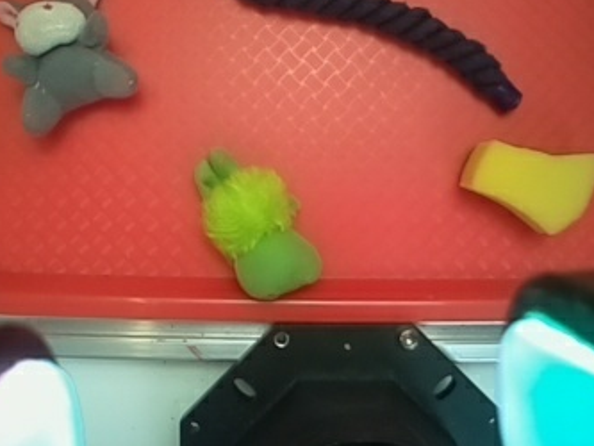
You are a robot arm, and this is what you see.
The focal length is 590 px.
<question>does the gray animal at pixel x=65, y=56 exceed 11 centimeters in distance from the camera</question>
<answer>yes</answer>
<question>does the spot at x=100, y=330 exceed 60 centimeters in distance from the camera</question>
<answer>no</answer>
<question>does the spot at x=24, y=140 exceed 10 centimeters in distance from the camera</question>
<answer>yes</answer>
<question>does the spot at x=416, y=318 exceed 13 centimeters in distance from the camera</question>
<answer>yes</answer>
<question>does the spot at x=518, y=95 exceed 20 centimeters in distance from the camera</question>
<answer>yes</answer>
